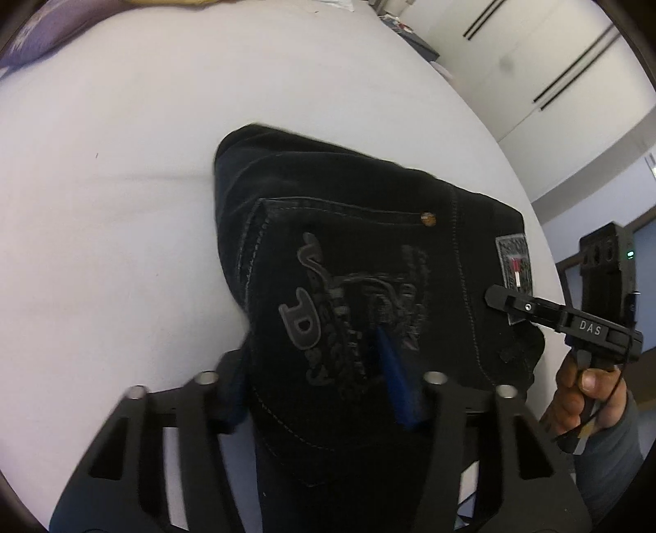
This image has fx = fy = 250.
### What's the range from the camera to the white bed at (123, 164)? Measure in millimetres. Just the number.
118

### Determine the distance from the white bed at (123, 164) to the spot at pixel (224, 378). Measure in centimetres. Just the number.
15

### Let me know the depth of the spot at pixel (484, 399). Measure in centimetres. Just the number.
6

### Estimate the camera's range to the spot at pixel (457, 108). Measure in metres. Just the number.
0.42

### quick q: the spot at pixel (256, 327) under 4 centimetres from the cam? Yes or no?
No

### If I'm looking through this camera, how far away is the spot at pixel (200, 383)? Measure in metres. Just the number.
0.07

